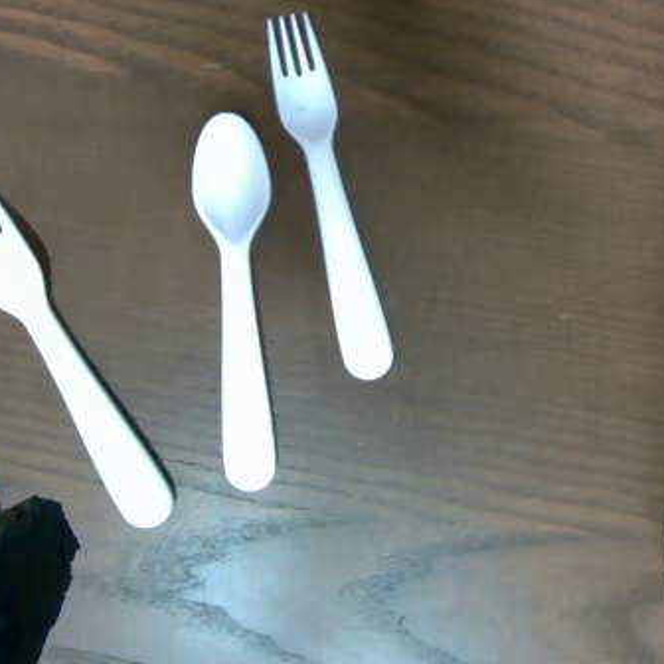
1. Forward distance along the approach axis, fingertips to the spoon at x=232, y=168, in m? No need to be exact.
0.20 metres.
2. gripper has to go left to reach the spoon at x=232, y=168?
Yes.
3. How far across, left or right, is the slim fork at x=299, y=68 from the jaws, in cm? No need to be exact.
3 centimetres to the left.
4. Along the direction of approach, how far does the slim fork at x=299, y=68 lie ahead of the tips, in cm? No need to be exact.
23 centimetres.
